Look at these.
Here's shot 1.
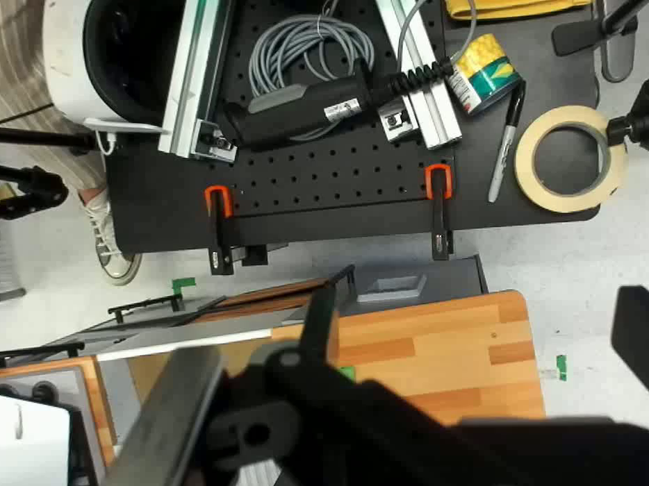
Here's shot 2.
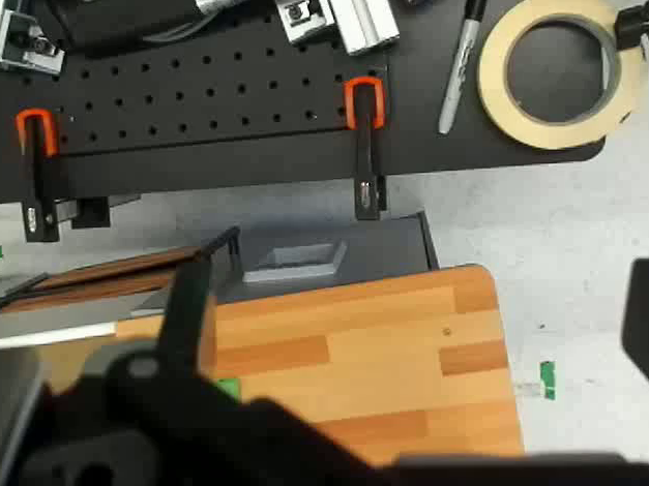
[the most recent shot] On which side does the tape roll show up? right
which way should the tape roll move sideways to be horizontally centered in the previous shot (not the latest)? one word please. left
